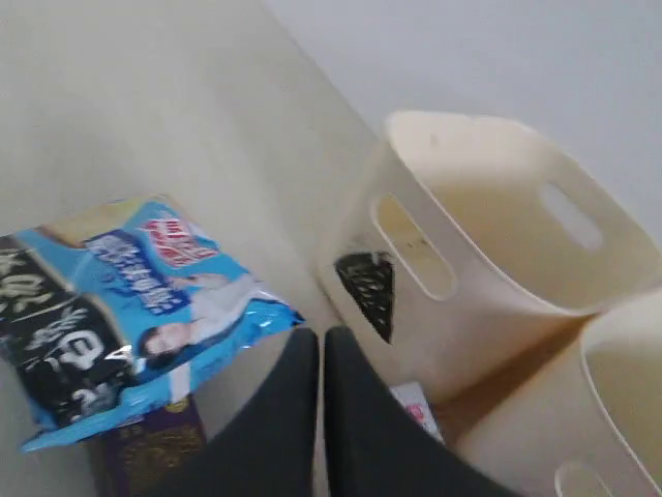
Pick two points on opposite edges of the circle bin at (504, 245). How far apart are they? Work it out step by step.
Actual size ~ 18.2 cm
Edge pixels: (405, 111), (532, 345)
Apparent size = sqrt((532 - 405)**2 + (345 - 111)**2) = 266 px
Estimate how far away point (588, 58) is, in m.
0.473
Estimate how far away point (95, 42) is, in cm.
52.5
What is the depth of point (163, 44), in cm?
58.7
